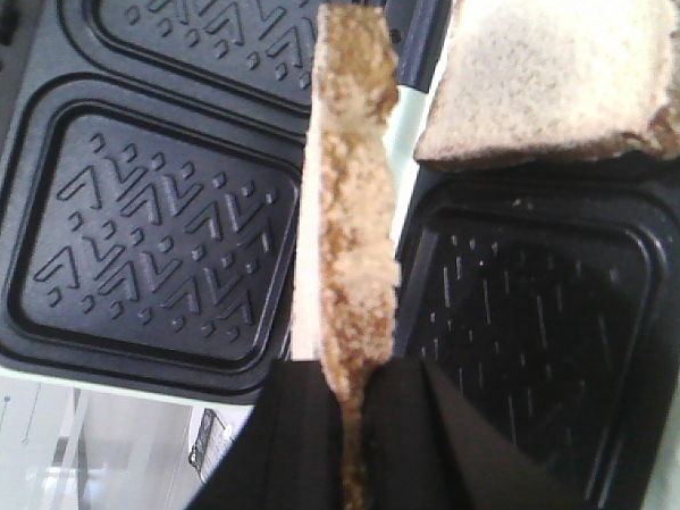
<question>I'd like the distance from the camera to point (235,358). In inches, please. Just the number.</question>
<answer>9.8</answer>
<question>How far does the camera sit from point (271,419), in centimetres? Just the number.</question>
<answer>8.8</answer>
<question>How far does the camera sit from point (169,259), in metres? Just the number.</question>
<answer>0.239</answer>
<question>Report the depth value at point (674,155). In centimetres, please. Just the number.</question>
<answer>13.2</answer>
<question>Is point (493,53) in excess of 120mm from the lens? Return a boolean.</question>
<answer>True</answer>
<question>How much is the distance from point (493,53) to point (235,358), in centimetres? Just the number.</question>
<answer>16.3</answer>
